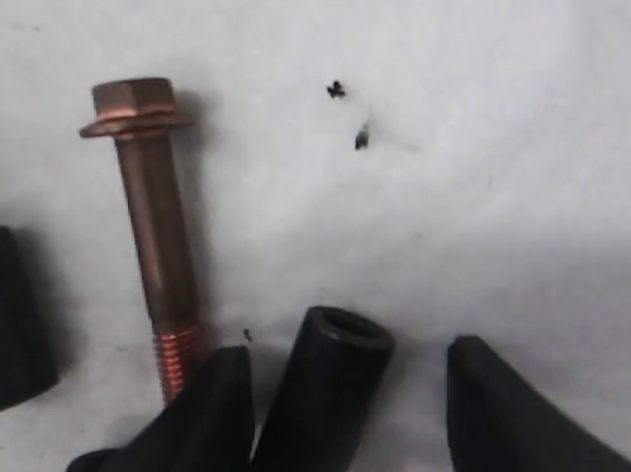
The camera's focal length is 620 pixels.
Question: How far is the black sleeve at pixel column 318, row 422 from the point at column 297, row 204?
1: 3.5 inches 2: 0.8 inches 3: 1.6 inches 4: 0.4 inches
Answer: 3

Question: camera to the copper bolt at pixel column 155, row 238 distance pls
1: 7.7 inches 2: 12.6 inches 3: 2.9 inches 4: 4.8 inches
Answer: 4

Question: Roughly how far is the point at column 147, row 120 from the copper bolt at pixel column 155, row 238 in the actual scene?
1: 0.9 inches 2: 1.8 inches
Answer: 1

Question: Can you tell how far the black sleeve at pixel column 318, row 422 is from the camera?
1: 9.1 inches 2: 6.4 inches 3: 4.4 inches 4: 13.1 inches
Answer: 3

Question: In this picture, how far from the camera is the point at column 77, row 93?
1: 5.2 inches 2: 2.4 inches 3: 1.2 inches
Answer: 1

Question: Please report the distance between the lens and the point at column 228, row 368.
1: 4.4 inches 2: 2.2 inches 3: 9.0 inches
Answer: 1

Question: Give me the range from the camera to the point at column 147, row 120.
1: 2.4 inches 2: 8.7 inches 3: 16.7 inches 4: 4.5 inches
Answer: 4

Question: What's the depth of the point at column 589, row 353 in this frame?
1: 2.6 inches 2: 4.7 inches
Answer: 2

